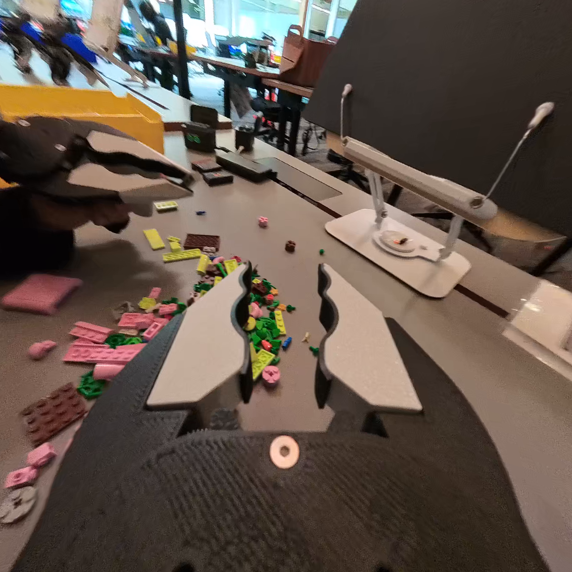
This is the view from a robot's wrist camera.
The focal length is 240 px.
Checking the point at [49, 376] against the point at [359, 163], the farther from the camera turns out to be the point at [359, 163].
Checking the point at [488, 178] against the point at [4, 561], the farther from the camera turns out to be the point at [488, 178].
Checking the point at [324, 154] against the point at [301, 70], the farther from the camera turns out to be the point at [324, 154].
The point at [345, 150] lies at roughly 13.6 inches from the camera.
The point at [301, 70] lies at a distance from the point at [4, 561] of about 99.8 inches.
